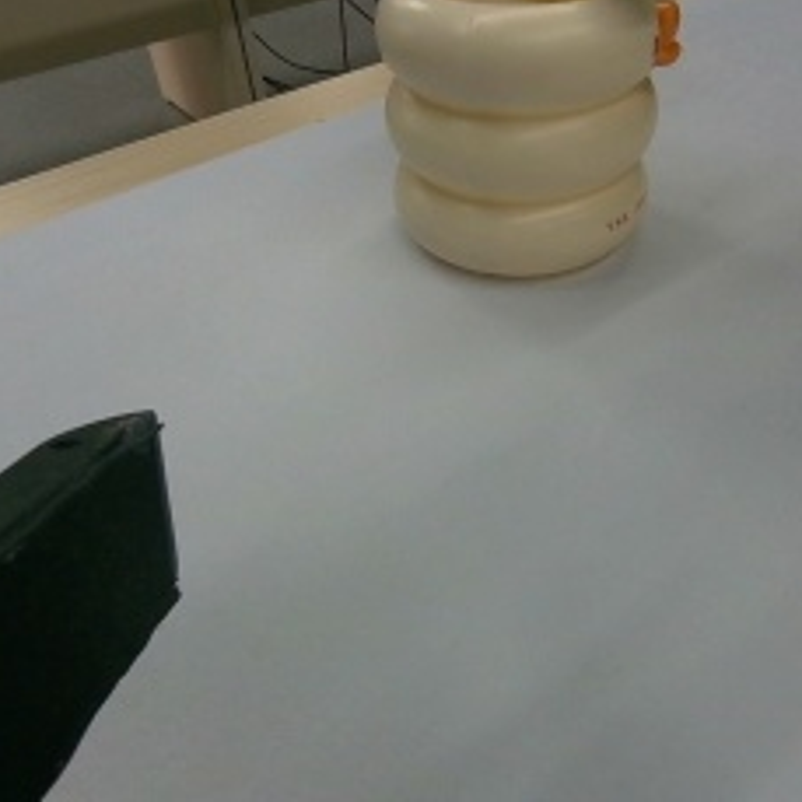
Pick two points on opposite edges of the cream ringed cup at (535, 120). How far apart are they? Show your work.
Real span ≈ 9.7 cm
Opposite edges: (386, 120), (656, 120)
Span in pixels = 656 − 386 = 270 px
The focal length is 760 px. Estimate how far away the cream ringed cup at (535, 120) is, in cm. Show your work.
Distance from the camera = focal length × real span / span in pixels = 760 × 9.7 / 270 = 27.3 cm
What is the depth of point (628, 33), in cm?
24.2
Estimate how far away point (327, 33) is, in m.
1.786
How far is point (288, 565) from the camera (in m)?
0.208
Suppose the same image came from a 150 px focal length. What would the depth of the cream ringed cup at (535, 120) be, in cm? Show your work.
Distance from the camera = focal length × real span / span in pixels = 150 × 9.7 / 270 = 5.4 cm
